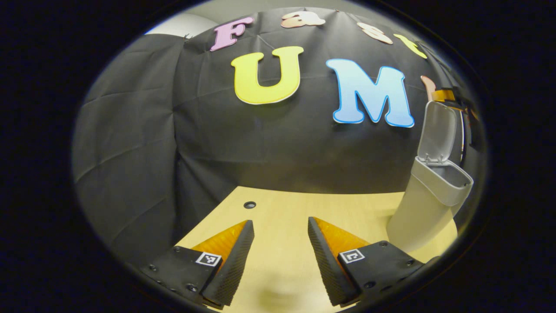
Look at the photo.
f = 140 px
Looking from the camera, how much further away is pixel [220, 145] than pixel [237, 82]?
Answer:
About 15.7 cm
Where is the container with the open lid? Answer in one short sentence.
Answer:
It is on the right side of the wooden table.
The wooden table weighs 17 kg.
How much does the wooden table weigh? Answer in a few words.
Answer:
17 kg
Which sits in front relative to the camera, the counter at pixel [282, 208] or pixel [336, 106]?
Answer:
Pixel [336, 106]
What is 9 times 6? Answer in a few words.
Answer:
It is 54
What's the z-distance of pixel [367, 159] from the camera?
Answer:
About 49.6 cm
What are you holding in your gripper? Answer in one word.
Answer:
Nothing
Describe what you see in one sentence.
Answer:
My two gripper fingers are open over a light wooden table with a grey lidded container on it, in front of a black cloth backdrop with colourful letters.
